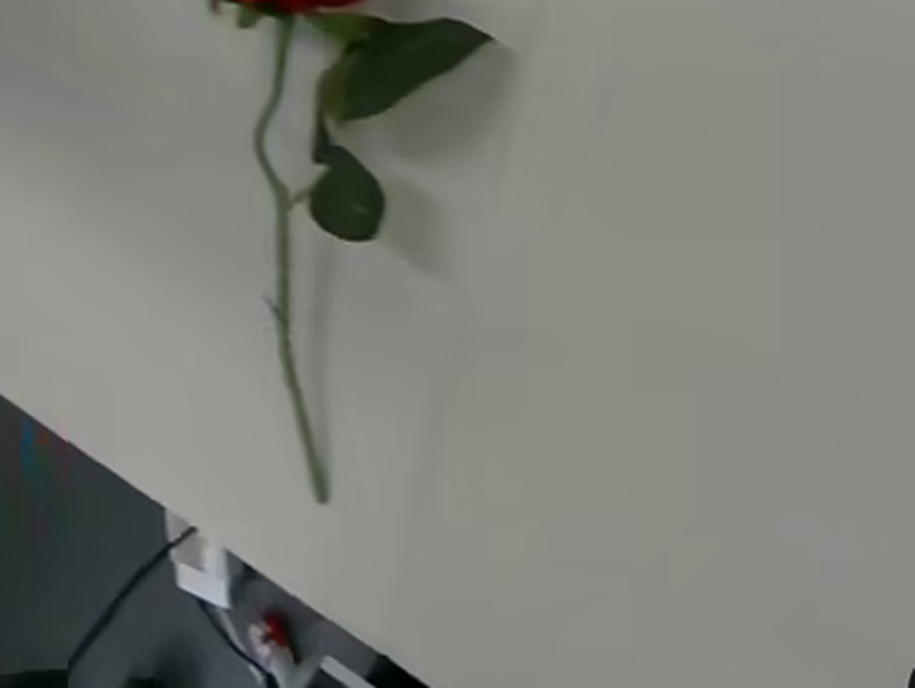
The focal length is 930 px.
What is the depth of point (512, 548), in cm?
41.5
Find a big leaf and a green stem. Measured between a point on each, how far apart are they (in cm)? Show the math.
Big leaf: at (385, 66), depth ≈ 34.4 cm
Green stem: at (282, 203), depth ≈ 43.0 cm
Gap in the image plane ≈ 7.3 cm
Depth gap = 43.0 − 34.4 = 8.6 cm
Straight-line distance = √(gap in the image plane² + depth gap²) = √(7.3² + 8.6²) = 11.3 cm
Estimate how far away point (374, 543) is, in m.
0.459
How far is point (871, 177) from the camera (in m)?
0.300
